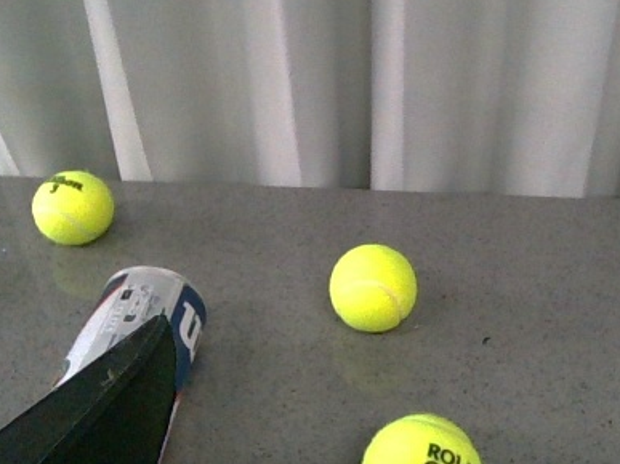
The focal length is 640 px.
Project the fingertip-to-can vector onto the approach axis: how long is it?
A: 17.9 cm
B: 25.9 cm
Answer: B: 25.9 cm
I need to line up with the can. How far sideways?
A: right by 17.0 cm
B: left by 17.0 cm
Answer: B: left by 17.0 cm
